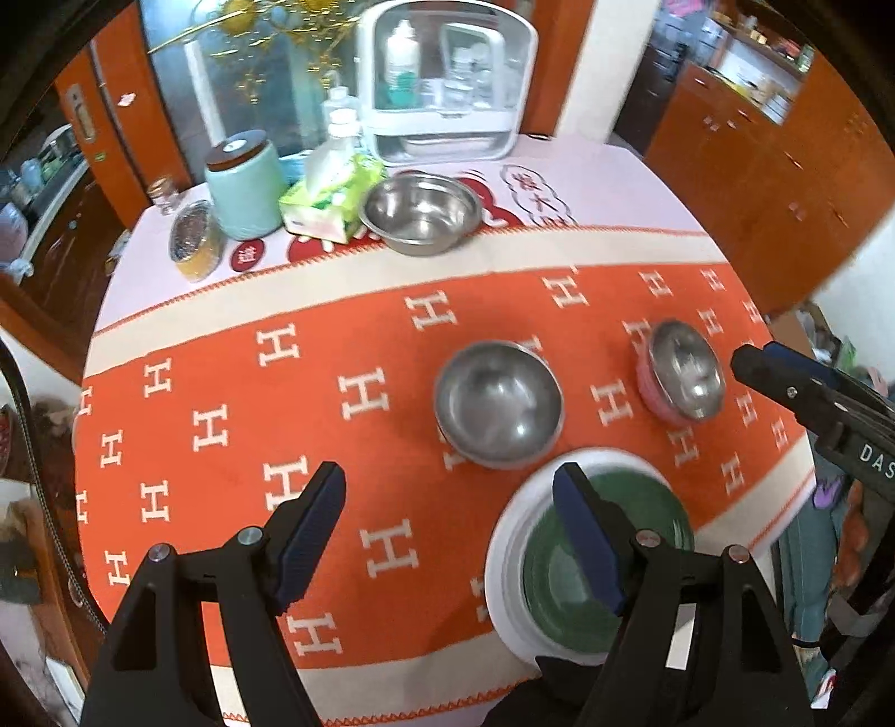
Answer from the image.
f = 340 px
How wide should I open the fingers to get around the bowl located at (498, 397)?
4.4in.
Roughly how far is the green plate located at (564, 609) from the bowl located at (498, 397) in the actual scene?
8.0in.
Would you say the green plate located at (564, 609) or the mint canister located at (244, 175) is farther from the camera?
The mint canister.
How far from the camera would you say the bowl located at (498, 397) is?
12.1in.
